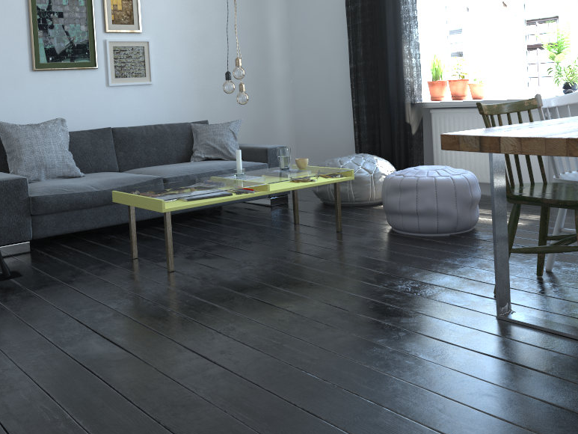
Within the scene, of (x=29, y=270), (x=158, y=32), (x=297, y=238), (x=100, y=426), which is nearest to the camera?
(x=100, y=426)

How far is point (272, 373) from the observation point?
7.41 ft

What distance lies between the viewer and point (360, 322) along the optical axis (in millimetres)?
2688

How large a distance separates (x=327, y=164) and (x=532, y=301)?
265 cm

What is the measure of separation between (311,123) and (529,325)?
444 cm

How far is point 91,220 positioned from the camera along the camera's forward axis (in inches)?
174

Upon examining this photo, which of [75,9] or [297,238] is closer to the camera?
[297,238]

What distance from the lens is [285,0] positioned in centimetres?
670

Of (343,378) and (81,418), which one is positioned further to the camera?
(343,378)

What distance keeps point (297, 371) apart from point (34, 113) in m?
3.82

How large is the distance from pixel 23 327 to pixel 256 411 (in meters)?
1.29

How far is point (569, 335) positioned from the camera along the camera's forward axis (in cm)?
246

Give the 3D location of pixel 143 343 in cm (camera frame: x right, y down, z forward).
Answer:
(-55, 47, 256)

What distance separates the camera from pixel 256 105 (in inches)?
260

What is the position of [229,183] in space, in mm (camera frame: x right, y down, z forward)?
(-853, -479, 9520)

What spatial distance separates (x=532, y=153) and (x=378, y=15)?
3658 millimetres

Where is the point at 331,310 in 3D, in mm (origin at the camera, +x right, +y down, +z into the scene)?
(174, 381, 2838)

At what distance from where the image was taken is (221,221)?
488cm

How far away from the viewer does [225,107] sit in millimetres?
6369

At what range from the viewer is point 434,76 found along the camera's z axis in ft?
19.0

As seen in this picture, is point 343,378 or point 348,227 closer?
point 343,378

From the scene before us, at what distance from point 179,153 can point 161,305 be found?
2755 mm

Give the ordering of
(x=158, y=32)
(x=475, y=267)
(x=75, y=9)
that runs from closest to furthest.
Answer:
(x=475, y=267) → (x=75, y=9) → (x=158, y=32)
